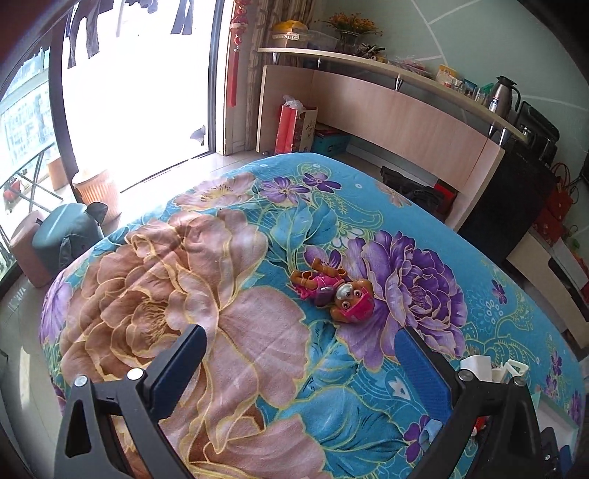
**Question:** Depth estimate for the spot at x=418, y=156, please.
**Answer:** 113.6 cm

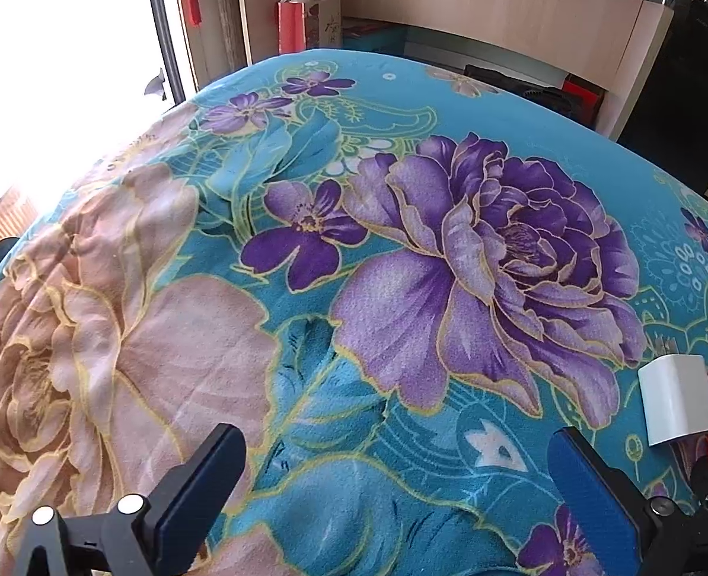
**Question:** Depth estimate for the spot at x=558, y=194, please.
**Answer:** 22.0 cm

